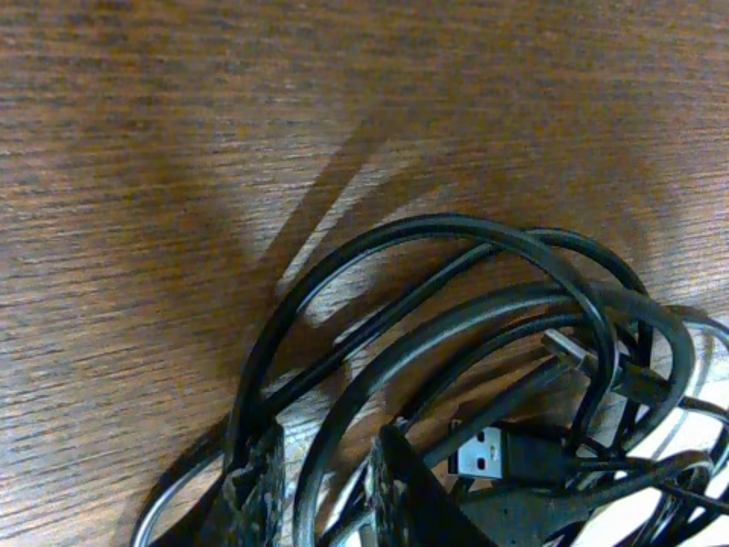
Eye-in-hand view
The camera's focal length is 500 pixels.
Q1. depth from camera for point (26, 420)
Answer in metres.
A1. 0.071 m from the camera.

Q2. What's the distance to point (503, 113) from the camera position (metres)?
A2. It's roughly 0.086 m from the lens.

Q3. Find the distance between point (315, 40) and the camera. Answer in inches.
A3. About 2.6 in from the camera.

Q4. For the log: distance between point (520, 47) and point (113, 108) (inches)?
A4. Close to 2.5 in.

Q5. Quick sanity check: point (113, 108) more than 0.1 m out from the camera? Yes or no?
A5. No.

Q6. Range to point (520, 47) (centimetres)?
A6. Roughly 8.1 cm from the viewpoint.

